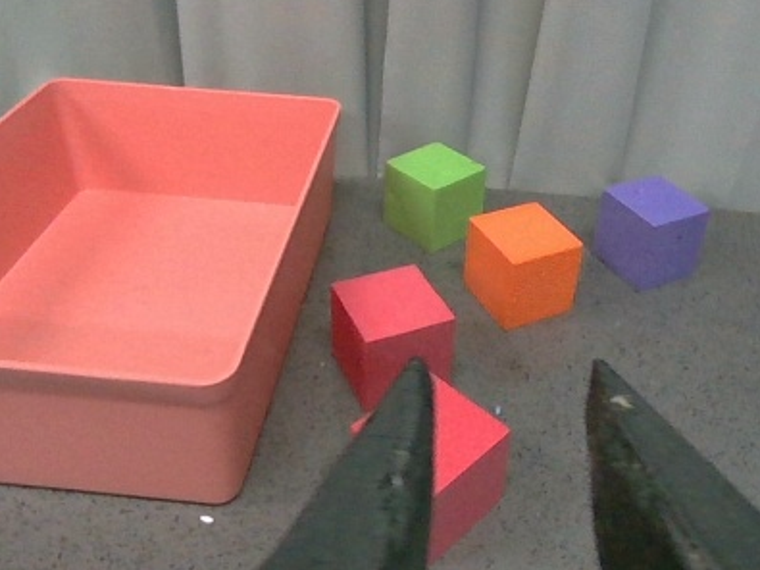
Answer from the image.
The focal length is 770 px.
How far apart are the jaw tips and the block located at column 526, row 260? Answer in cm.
42.4 centimetres
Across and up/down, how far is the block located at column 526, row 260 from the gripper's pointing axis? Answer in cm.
right 5.7 centimetres and down 20.4 centimetres
